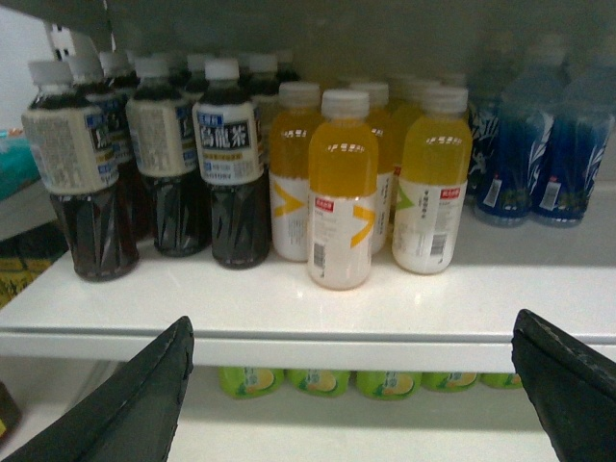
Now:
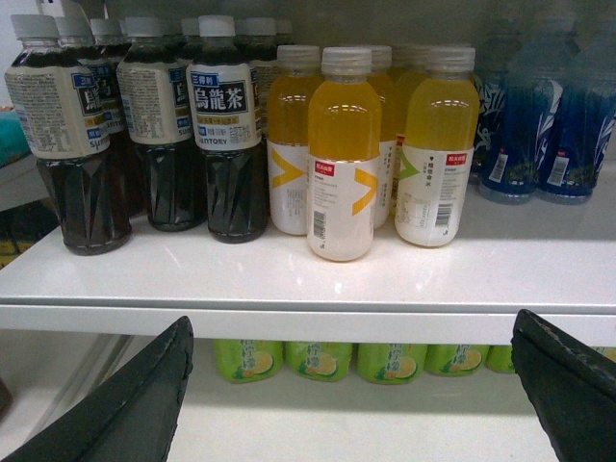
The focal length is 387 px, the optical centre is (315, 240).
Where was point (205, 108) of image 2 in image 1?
[210, 145]
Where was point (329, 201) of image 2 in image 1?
[328, 235]
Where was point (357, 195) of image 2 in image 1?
[355, 229]
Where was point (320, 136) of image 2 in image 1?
[319, 174]
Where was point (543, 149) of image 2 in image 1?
[535, 176]
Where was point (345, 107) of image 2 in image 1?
[343, 147]
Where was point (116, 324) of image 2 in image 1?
[125, 353]
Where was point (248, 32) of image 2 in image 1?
[251, 68]
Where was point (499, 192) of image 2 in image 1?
[493, 216]
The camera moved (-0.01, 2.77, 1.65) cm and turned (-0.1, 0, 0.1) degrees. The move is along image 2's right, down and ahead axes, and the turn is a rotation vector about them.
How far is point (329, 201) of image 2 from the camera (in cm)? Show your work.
In image 1: (328, 235)
Lens distortion: small
Without the rotation = (328, 235) rotated by (0.1, 0, -0.1) degrees = (328, 234)
Disparity in y = 234 - 201 = 33 px
Pixels from centre = 234 - 240 = -6 px
Depth = (focal length × move down - pixels from centre × move ahead) / disparity = (387 × 2.77 - (-6) × 1.65) / 33 = (1071.99 - (-9.9)) / 33 = 1081.89 / 33 = 32.8 cm
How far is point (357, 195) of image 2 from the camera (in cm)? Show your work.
In image 1: (355, 229)
Lens distortion: small
Without the rotation = (355, 229) rotated by (0.1, 0, -0.1) degrees = (355, 228)
Disparity in y = 228 - 195 = 33 px
Pixels from centre = 228 - 240 = -12 px
Depth = (focal length × move down - pixels from centre × move ahead) / disparity = (387 × 2.77 - (-12) × 1.65) / 33 = (1071.99 - (-19.8)) / 33 = 1091.79 / 33 = 33.1 cm
